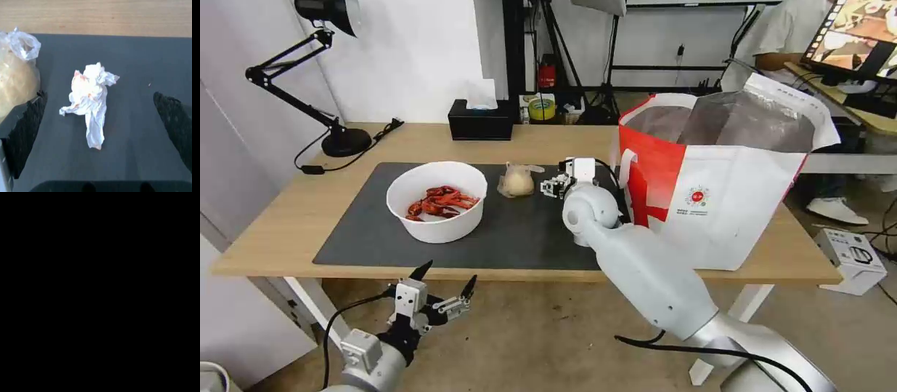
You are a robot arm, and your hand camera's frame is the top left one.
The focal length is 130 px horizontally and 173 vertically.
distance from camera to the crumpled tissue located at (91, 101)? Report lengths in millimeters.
roughly 147 mm
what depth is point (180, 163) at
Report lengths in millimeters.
roughly 143 mm
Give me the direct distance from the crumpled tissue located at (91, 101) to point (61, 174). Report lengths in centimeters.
roughly 6.5 cm
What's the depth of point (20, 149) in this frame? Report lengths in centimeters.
roughly 8.2 cm
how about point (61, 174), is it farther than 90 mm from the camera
yes
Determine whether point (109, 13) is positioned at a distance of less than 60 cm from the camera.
yes
